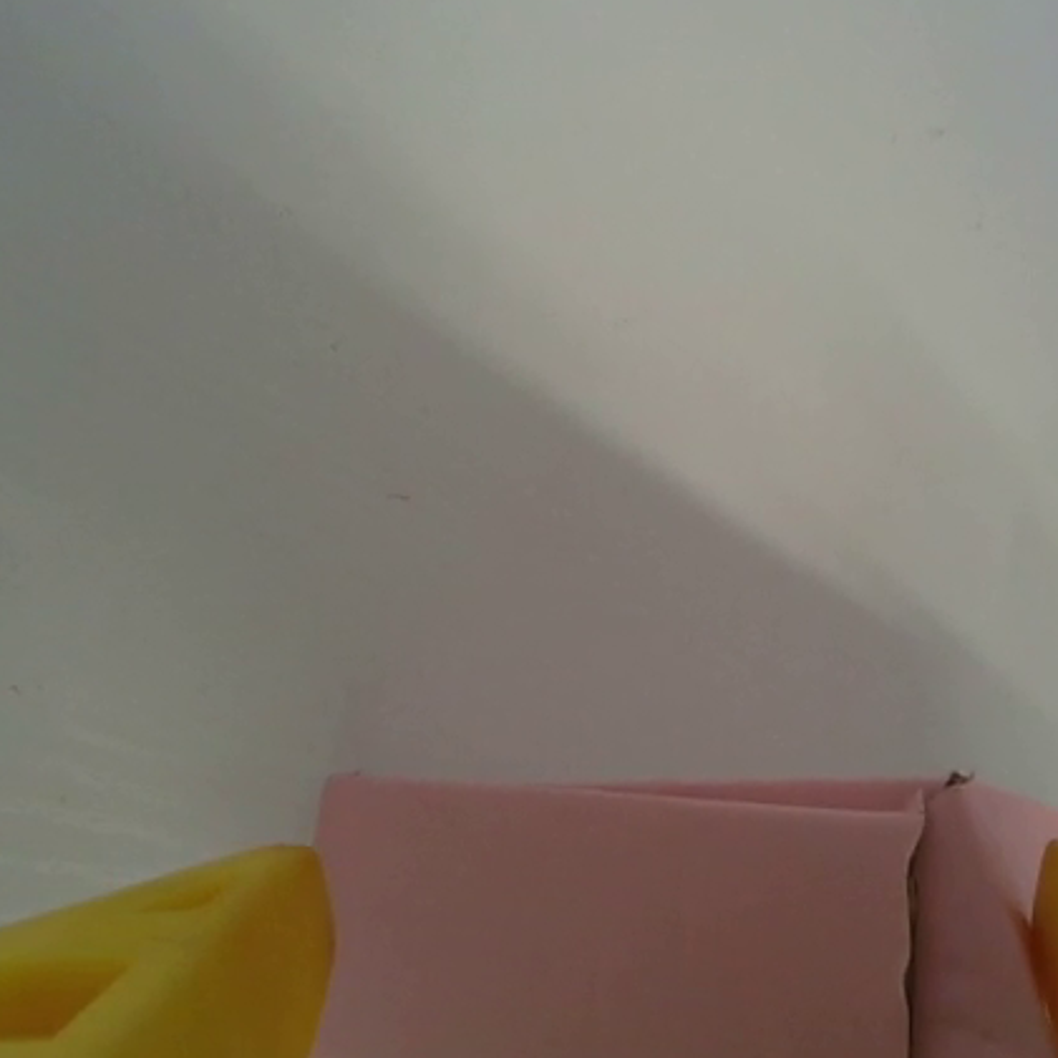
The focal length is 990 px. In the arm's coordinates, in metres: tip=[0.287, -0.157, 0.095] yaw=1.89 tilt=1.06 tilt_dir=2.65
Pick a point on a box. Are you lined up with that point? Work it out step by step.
Box: at (633, 953)
Going straight down, the gripper lands at: (255, 827)
Offset right in the picture ~ 0.006 m
Offset up in the picture ~ -0.008 m
Picture right, in the arm's axes = (cos(yaw), sin(yaw)) = (cos(1.89), sin(1.89)) = (-0.314, 0.949)
Picture up, in the arm's axes = (-sin(yaw), cos(yaw)) = (-0.949, -0.314)
Move = offset right * picture right + offset up * picture up = 0.006 * (-0.314, 0.949) + (-0.008) * (-0.949, -0.314) = (0.006, 0.008) m
Goal = tip + move = (0.287, -0.157) + (0.006, 0.008) = (0.293, -0.149) m
Length of the move = sqrt(0.006**2 + 0.008**2) = 0.010 m
Lined up (within 0.02 m)? 0.010 < 0.02, so yes
